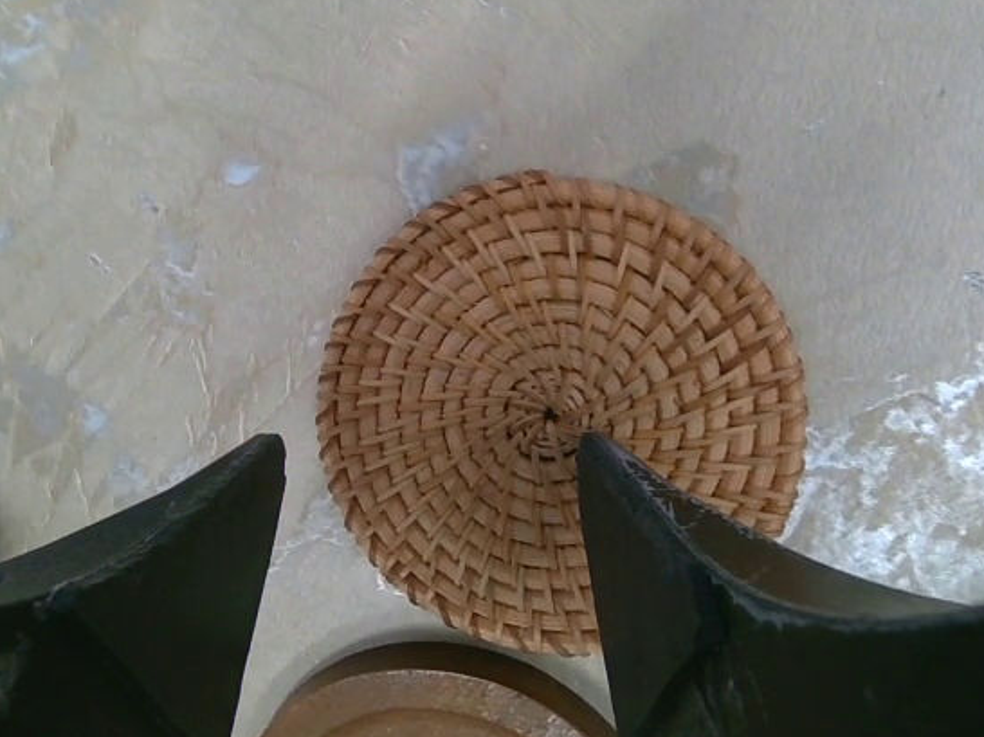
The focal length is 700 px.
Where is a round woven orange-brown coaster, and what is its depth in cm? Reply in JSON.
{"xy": [545, 307], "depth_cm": 15.3}
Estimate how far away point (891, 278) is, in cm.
14.3
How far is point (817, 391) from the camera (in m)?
0.148
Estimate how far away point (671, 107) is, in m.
0.148
